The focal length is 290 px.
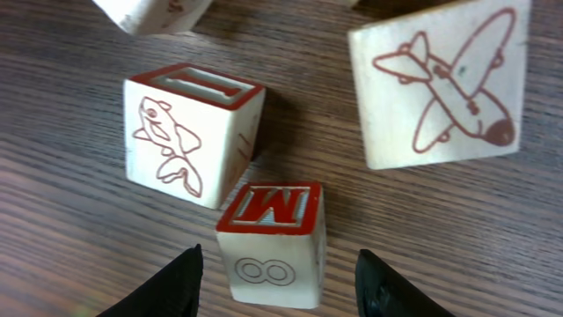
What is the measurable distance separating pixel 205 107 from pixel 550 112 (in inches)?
3.66

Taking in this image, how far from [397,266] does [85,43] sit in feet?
0.467

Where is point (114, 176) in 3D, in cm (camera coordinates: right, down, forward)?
(-7.2, 0.8, 12.4)

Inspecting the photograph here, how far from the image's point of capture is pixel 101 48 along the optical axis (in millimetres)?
99

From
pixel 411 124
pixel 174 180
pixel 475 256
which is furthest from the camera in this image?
pixel 475 256

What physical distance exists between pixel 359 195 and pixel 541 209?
5.6cm

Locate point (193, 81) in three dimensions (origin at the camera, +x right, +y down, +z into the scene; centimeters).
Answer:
(-2.3, -2.1, 7.9)

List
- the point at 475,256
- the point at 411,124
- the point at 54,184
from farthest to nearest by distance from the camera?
the point at 54,184
the point at 475,256
the point at 411,124

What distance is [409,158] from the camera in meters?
0.061

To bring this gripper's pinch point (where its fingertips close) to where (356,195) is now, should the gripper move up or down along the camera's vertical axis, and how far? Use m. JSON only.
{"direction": "up", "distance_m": 0.022}

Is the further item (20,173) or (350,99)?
(20,173)

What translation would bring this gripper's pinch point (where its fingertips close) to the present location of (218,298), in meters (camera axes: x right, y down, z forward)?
(-0.031, 0.037, 0.051)

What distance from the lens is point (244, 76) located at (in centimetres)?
9.2

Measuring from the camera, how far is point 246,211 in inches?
3.58

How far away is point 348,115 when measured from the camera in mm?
90

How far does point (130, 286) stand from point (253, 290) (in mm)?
107

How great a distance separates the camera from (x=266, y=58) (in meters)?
0.088

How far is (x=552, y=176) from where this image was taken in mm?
85

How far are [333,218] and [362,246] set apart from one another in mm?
17

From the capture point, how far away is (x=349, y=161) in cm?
9.7

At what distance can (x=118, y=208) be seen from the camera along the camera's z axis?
5.22 inches

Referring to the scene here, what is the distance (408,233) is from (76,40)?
0.454 feet

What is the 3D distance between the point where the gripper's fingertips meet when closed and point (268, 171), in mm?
32

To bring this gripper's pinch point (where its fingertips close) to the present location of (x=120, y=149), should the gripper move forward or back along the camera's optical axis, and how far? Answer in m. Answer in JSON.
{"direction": "forward", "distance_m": 0.022}

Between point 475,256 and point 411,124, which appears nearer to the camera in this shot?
point 411,124

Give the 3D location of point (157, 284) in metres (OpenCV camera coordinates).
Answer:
(-0.029, 0.030, 0.067)
